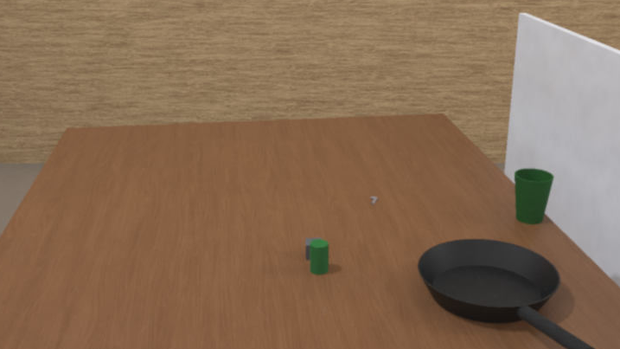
**What's the distance to the pan at column 496, row 285 from the camera position in feet?**
4.2

**What distance is there between the cylinder at column 319, row 256 and the pan at column 496, row 285 in feet?**
1.0

**Give me the depth of the spot at column 515, row 247. Answer in feet.**
4.4

**How far away from the viewer does the cylinder at column 319, row 256 sit in feet?**
4.3

